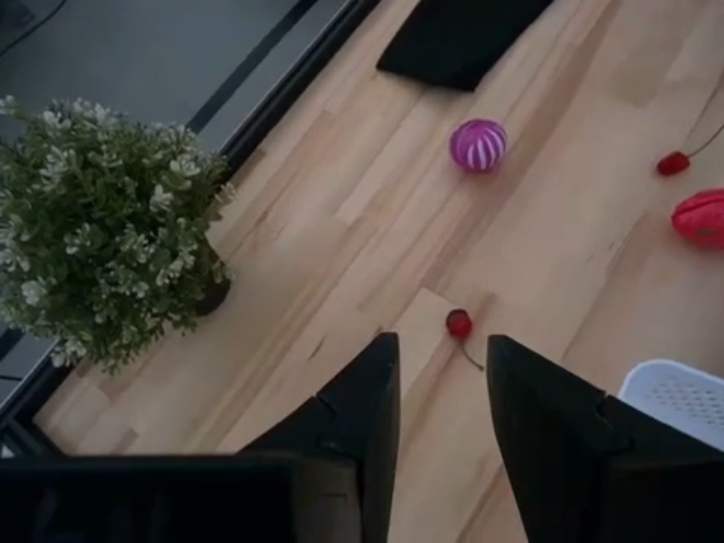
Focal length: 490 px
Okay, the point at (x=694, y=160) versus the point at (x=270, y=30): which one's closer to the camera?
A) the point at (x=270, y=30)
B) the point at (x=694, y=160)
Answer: B)
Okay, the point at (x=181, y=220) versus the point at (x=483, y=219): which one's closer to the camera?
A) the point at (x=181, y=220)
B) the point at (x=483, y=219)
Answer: A)
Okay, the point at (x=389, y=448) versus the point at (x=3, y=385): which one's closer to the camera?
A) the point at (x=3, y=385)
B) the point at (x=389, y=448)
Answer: B)
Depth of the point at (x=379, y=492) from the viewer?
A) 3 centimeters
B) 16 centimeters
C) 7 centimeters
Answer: C)
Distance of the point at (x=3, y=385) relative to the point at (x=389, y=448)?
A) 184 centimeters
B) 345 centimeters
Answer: A)
